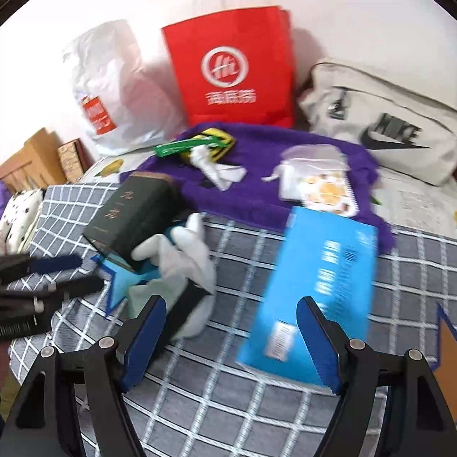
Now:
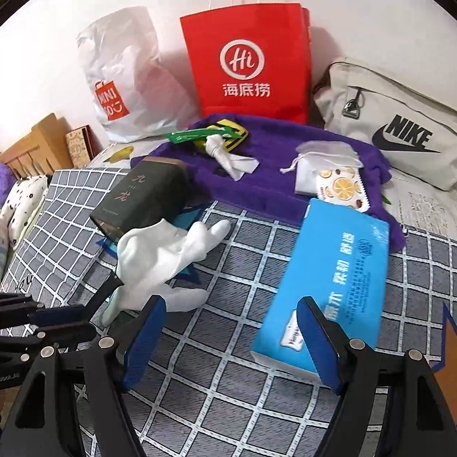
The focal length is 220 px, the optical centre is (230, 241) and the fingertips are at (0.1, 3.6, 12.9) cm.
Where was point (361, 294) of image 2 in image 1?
[347, 301]
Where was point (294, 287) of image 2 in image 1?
[281, 296]
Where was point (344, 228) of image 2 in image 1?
[328, 235]
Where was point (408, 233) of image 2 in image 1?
[398, 234]
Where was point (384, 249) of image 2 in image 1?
[370, 254]
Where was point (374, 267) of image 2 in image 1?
[359, 274]
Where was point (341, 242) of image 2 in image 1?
[325, 250]
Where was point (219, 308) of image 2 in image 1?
[209, 319]
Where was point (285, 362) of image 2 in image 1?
[273, 372]
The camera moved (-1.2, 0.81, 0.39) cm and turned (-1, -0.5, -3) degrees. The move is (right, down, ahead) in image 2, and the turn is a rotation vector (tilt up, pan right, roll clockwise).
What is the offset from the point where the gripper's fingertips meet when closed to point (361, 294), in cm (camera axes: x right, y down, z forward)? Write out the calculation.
In image 1: (347, 301)
Lens distortion: too large to triangulate
Depth by eye ≈ 13.8 cm
Right of the camera ≈ 9.7 cm
Down from the camera ≈ 3.8 cm
From the fingertips = (right, down, depth) − fingertips = (9.7, 3.8, 13.8) − (0.1, 3.6, 12.9) = (9.6, 0.2, 0.9) cm
Between the fingers? no
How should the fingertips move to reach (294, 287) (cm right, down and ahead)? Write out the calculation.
In image 1: (281, 296)
Lens distortion: too large to triangulate
Depth by eye ≈ 15.3 cm
Right of the camera ≈ 4.7 cm
Down from the camera ≈ 3.3 cm
From the fingertips = (right, down, depth) − fingertips = (4.7, 3.3, 15.3) − (0.1, 3.6, 12.9) = (4.6, -0.3, 2.4) cm
Between the fingers? no
